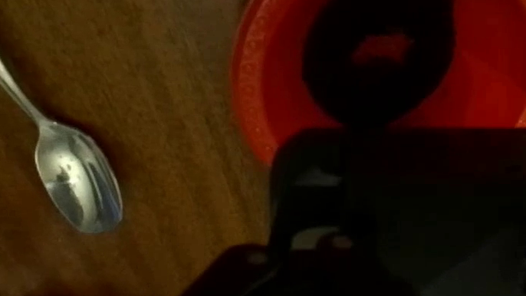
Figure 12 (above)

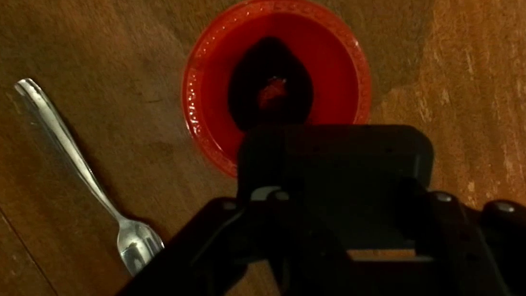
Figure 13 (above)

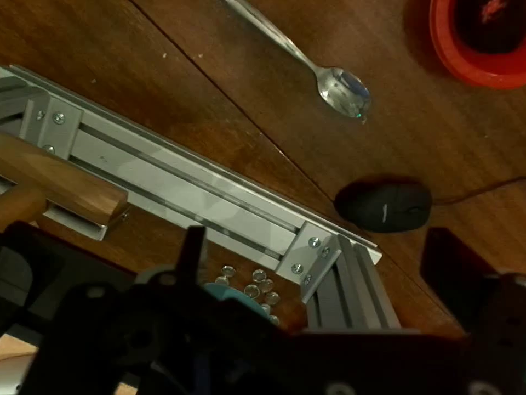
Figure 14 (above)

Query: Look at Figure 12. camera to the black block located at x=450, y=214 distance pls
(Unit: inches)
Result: About 5.6 inches from the camera.
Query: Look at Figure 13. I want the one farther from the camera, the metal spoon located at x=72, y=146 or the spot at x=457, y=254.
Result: That's the metal spoon located at x=72, y=146.
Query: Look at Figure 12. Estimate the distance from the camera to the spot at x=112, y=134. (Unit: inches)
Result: That's 12.6 inches.
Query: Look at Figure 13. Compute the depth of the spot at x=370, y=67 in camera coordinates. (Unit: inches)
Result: The camera is 12.8 inches from the spot at x=370, y=67.
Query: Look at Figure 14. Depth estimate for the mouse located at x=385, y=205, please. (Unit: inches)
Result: Maybe 18.4 inches.
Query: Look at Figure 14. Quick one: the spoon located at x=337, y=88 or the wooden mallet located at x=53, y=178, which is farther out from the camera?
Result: The spoon, it's more distant.
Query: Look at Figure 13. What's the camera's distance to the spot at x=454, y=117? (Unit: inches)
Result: Somewhere near 13.6 inches.
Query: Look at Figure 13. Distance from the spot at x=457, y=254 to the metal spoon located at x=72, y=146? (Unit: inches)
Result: 12.0 inches or so.
